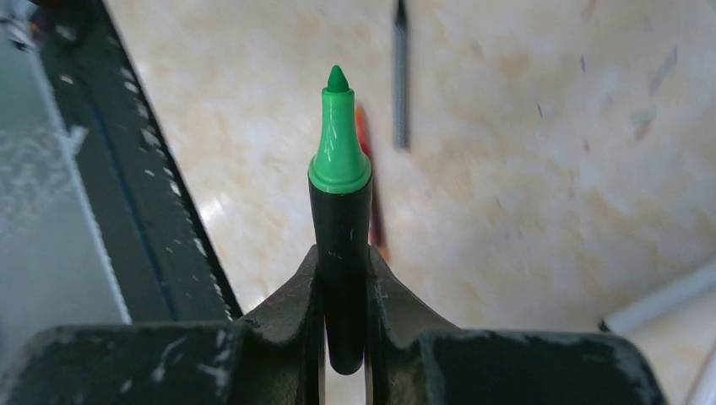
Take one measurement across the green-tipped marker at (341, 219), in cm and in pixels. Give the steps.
Real size ≈ 1.5 cm
Edge pixels: (313, 221), (369, 218)
Size in the image = √((369 − 313)² + (221 − 218)²) = 56 px
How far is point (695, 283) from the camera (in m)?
0.183
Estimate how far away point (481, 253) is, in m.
0.233
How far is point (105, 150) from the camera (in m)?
0.381
